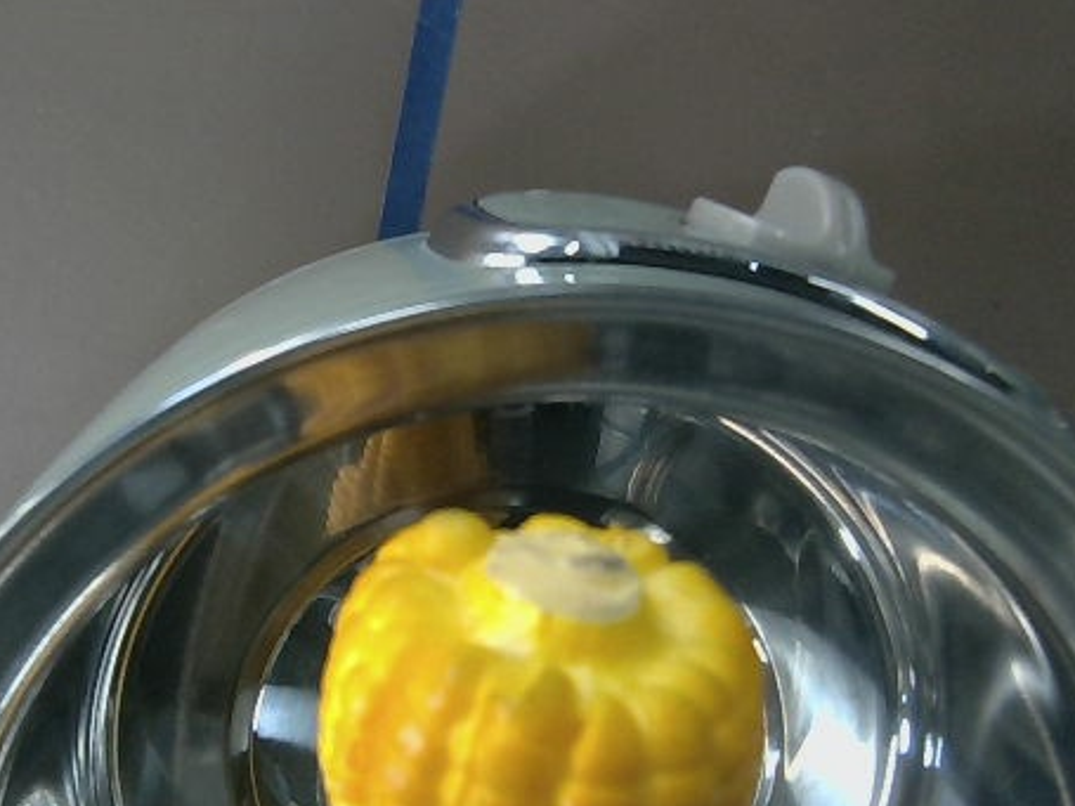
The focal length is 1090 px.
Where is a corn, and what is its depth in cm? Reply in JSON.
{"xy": [539, 750], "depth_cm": 10.5}
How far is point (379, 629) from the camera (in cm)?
11.4
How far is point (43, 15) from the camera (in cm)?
26.8
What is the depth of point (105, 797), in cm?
23.9
